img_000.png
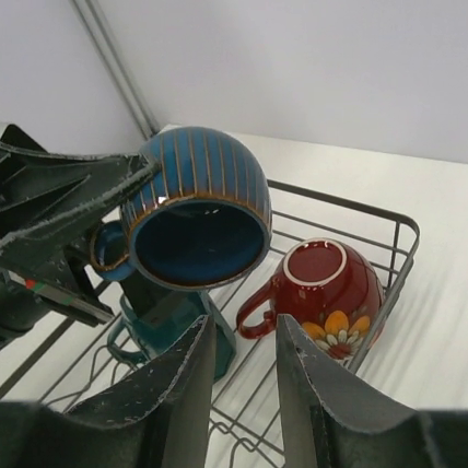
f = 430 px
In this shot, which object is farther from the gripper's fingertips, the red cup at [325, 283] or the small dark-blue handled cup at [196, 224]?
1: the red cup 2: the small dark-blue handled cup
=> 1
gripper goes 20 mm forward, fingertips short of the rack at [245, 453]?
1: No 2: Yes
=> 2
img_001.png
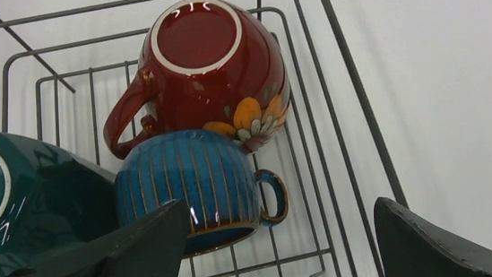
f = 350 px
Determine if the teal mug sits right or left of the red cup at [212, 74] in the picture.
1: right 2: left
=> 2
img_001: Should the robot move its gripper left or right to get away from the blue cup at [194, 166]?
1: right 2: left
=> 1
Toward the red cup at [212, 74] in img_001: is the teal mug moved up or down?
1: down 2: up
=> 2
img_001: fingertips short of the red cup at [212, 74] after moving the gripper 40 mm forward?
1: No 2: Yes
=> 2
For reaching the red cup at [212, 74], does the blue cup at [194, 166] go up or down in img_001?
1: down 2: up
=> 2
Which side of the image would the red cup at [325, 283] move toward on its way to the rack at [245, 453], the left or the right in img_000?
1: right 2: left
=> 2
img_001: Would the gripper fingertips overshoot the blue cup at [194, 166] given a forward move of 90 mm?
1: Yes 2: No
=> 1
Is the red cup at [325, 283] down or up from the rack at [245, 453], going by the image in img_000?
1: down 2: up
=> 2
